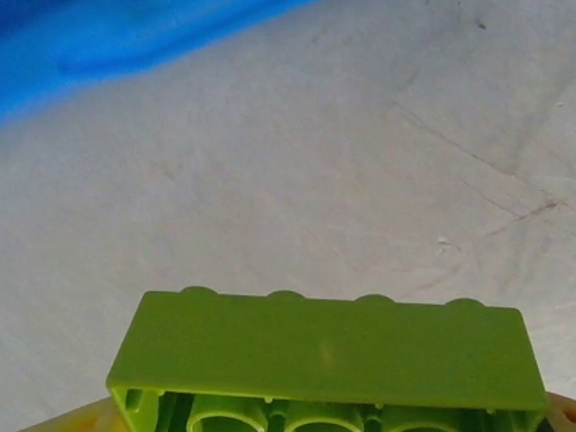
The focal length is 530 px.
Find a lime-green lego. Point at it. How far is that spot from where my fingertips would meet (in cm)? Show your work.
Where the fingertips would meet: pixel (330, 426), depth ≈ 9.3 cm
Lime-green lego: pixel (372, 396), depth ≈ 7.5 cm
Ahead = object depth - fingertip depth = 7.5 - 9.3 = -1.8 cm
Right of the fingertips ≈ 0.6 cm
Down from the fingertips ≈ -1.1 cm
Straight-line distance = sqrt(ahead^2 + right^2 + down^2) = sqrt((-1.8)^2 + 0.6^2 + (-1.1)^2) = 2.2 cm
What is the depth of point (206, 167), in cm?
18.5
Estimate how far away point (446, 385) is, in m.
0.077
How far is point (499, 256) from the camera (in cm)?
17.4
